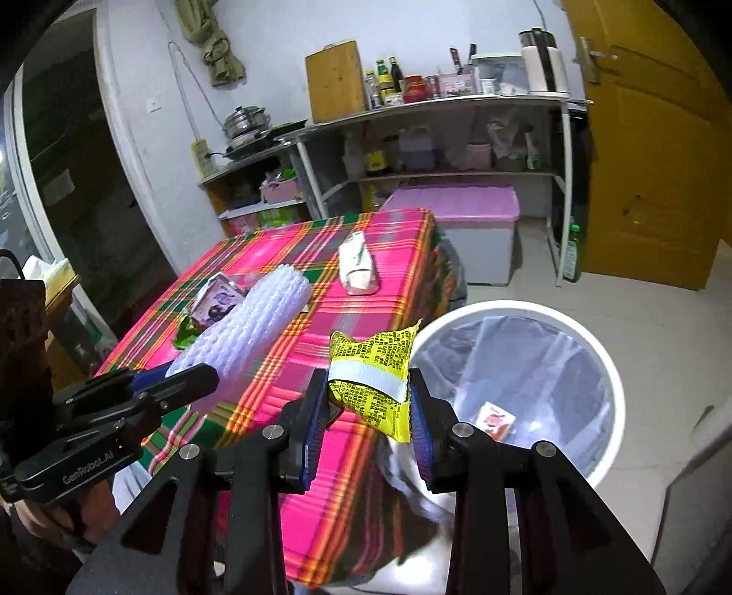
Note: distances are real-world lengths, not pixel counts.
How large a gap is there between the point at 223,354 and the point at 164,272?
300.6cm

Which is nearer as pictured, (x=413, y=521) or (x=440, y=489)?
(x=440, y=489)

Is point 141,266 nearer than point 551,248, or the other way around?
point 551,248

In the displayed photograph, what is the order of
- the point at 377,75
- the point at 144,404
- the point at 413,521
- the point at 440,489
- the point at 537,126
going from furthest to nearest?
1. the point at 377,75
2. the point at 537,126
3. the point at 413,521
4. the point at 144,404
5. the point at 440,489

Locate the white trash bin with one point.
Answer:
[613,380]

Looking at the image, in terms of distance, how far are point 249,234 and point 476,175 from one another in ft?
3.22

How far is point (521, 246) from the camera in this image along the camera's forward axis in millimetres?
1209

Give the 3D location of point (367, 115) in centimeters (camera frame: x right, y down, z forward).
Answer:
(1.0, -68.2, 83.2)

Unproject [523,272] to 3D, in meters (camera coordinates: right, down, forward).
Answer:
(0.685, -0.154, 1.072)

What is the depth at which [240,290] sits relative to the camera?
370 millimetres

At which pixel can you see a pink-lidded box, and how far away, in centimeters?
(458, 206), 94.9 centimeters

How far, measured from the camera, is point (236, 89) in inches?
50.86

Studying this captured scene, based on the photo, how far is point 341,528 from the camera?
0.520 feet

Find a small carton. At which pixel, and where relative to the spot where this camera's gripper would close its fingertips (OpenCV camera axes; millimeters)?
(494, 419), offset (169, 109, 190)

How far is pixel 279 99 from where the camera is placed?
128.8 cm

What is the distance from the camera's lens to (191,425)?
9.75 inches

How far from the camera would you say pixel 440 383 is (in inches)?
13.55

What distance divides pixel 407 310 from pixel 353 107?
1.28 m

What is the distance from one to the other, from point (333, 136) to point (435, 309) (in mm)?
1165

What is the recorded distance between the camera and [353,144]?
1.19 m
